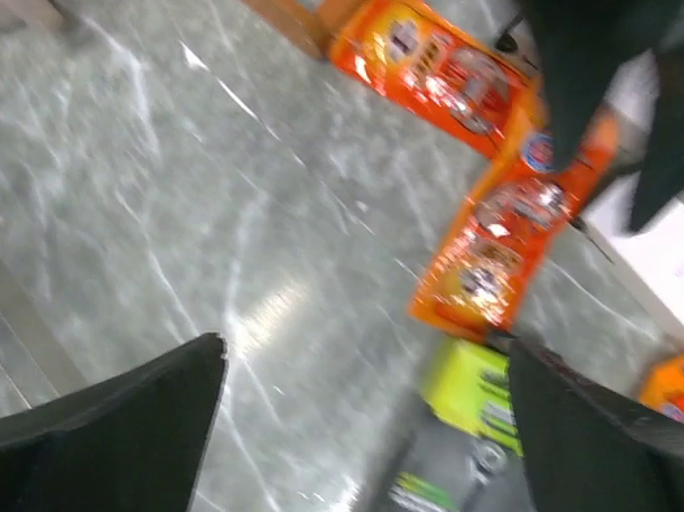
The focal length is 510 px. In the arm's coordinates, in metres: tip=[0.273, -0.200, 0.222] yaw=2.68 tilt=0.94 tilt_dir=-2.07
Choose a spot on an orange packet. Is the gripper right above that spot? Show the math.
Orange packet: pixel (396, 46)
Spot straight below the gripper: (362, 328)
Offset right in the image ≈ 0.020 m
Offset up in the image ≈ 0.193 m
Image right, in the arm's axes = (cos(yaw), sin(yaw)) = (cos(2.68), sin(2.68)) = (-0.895, 0.445)
Image up, in the arm's axes = (-sin(yaw), cos(yaw)) = (-0.445, -0.895)
Move = offset right * image right + offset up * image up = 0.020 * (-0.895, 0.445) + 0.193 * (-0.445, -0.895) = (-0.104, -0.164) m
Target = tip + move = (0.273, -0.200) + (-0.104, -0.164) = (0.169, -0.364) m
Distance to move = sqrt((-0.104)^2 + (-0.164)^2) = 0.194 m
Lined up (within 0.02 m)? 0.194 >= 0.02, so no
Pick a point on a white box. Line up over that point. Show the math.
White box: pixel (683, 278)
Spot straight below the gripper: (362, 328)
Offset right in the image ≈ 0.215 m
Offset up in the image ≈ 0.038 m
Image right, in the arm's axes = (cos(yaw), sin(yaw)) = (cos(2.68), sin(2.68)) = (-0.895, 0.445)
Image up, in the arm's axes = (-sin(yaw), cos(yaw)) = (-0.445, -0.895)
Move = offset right * image right + offset up * image up = 0.215 * (-0.895, 0.445) + 0.038 * (-0.445, -0.895) = (-0.209, 0.062) m
Target = tip + move = (0.273, -0.200) + (-0.209, 0.062) = (0.064, -0.138) m
Distance to move = sqrt((-0.209)^2 + 0.062^2) = 0.218 m
Lined up before moving (within 0.02 m)? 0.218 >= 0.02, so no
